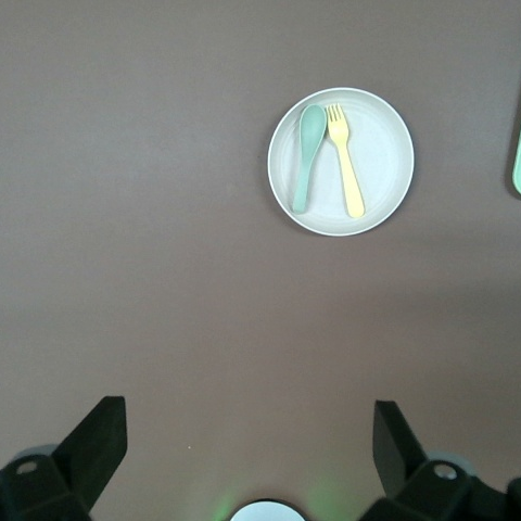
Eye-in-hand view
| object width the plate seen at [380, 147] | 202 mm |
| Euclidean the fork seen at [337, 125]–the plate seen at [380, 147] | 70 mm |
